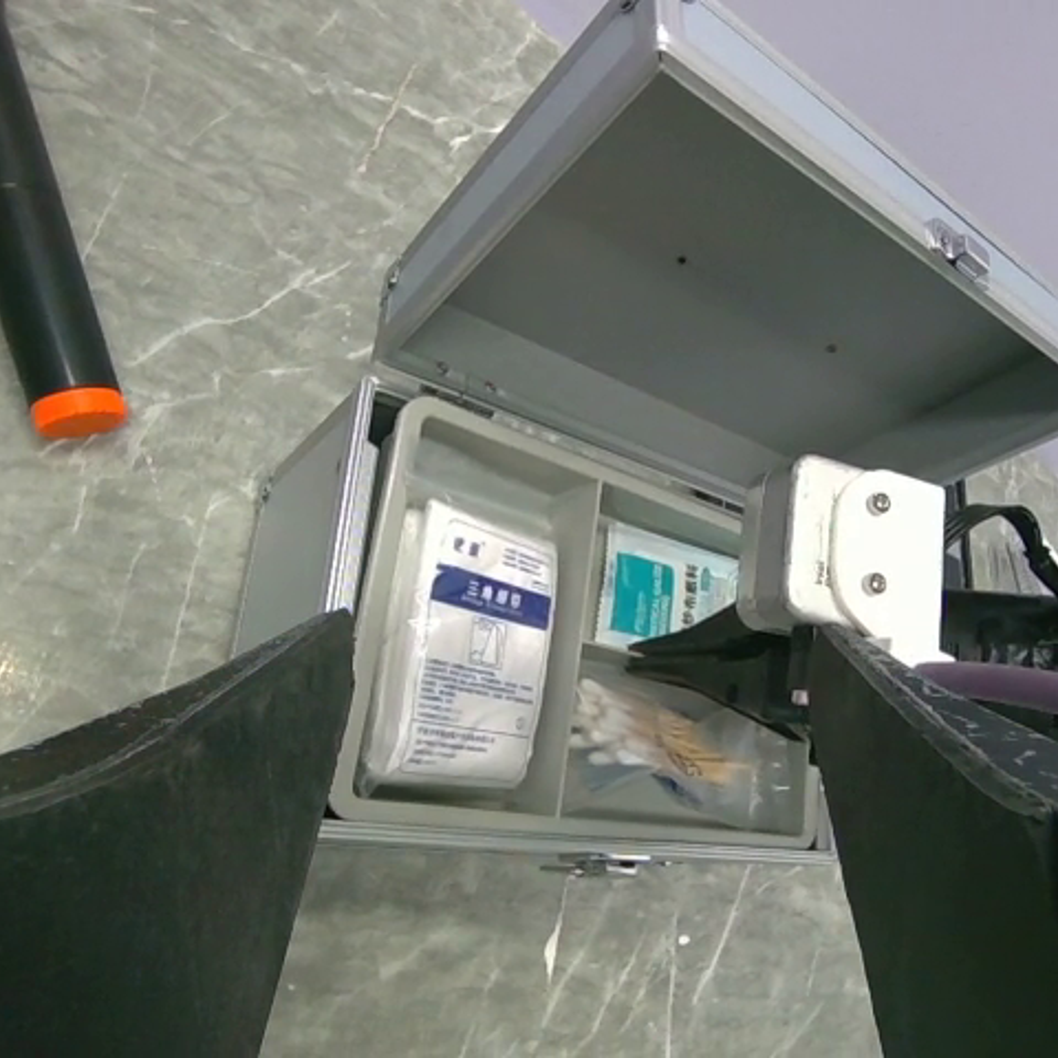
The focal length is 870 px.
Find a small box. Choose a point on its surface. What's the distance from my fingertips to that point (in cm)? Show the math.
Where the fingertips would meet: at (579, 637), depth ≈ 14.9 cm
Small box: at (684, 287), depth ≈ 32.7 cm
Ahead = object depth - fingertip depth = 32.7 - 14.9 = 17.8 cm
Right of the fingertips ≈ 3.3 cm
Down from the fingertips ≈ -11.1 cm
Total distance = √(ahead² + right² + down²) = √(17.8² + 3.3² + (-11.1)²) = 21.2 cm
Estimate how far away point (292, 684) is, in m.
0.121
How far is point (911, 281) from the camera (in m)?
0.315
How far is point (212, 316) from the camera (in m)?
0.404
